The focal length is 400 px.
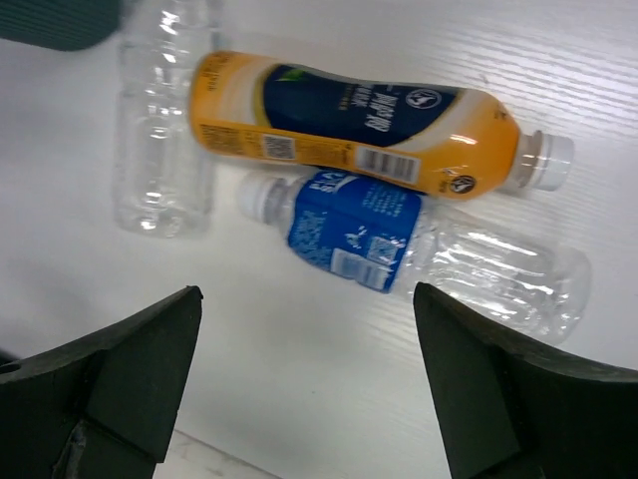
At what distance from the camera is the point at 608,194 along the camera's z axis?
0.24 meters

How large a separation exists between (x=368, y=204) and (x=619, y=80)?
0.16 meters

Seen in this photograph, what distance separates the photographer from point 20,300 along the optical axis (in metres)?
0.39

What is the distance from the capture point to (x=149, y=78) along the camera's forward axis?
0.29 meters

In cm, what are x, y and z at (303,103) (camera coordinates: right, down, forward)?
(-0.9, -7.6, 21.4)

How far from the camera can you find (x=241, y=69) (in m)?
0.22

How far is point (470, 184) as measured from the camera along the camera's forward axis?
0.21 metres

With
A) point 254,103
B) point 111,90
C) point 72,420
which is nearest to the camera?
point 72,420

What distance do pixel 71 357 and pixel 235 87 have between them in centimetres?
17.8

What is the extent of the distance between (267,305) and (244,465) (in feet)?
0.52

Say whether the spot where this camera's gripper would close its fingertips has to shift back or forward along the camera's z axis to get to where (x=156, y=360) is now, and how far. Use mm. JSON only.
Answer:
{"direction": "back", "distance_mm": 41}

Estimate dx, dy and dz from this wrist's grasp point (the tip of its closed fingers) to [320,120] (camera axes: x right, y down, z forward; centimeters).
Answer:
(0.5, -8.5, 6.4)

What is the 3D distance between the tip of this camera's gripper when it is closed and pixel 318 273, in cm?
14.8

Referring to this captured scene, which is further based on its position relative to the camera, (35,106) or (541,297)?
(35,106)

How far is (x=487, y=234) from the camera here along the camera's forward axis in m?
0.26

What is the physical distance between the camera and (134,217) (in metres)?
0.33

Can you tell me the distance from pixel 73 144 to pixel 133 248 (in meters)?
0.10

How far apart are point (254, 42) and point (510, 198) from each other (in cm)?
20.4

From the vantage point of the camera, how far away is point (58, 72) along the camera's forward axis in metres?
0.33

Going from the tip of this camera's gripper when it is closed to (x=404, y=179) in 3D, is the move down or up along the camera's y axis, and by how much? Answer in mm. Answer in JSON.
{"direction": "up", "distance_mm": 54}

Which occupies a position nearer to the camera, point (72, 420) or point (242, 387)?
point (72, 420)

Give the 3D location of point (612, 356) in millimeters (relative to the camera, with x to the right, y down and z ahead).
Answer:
(189, 74, 253)

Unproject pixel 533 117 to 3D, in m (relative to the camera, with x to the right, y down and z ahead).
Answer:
(0.131, -0.077, 0.240)

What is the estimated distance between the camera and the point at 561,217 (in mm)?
246

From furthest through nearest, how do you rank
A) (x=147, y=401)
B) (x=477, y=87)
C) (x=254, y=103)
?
(x=477, y=87) > (x=254, y=103) > (x=147, y=401)

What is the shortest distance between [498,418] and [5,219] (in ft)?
1.48

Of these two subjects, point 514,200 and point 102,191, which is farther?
point 102,191
